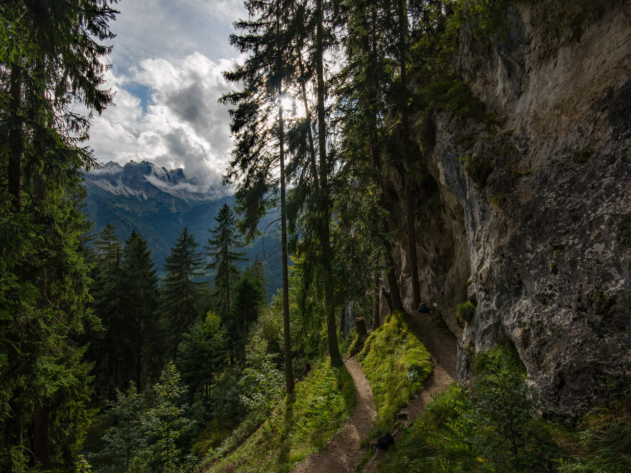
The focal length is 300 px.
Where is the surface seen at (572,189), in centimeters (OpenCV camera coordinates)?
(437, -81, 513)

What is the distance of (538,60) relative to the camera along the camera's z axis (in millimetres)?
6877

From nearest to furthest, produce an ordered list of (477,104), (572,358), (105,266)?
1. (572,358)
2. (477,104)
3. (105,266)

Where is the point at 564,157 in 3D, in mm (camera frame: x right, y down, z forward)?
(4541, -1441, 5510)

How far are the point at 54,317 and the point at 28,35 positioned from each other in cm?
667

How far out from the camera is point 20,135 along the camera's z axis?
691 cm

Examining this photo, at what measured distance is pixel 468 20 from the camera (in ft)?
24.1

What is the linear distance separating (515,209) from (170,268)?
115ft

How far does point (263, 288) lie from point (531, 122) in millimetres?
32019

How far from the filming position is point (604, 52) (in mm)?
5366

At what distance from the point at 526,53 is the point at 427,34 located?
7.76 meters

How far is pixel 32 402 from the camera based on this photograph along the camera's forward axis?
648 cm

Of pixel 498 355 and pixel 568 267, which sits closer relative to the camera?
pixel 568 267

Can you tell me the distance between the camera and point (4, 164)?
20.6ft

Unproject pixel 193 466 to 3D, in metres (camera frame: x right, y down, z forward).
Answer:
(-4.82, 9.02, 11.61)

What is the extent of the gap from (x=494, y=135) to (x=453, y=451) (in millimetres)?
7105

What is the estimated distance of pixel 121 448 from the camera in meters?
15.2

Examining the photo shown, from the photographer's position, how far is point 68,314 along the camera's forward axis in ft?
32.2

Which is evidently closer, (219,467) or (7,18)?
(7,18)

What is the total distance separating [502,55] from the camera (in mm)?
8193

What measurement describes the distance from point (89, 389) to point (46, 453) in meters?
2.32

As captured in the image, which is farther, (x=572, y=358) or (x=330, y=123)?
(x=330, y=123)

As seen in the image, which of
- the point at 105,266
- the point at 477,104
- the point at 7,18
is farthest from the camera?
the point at 105,266
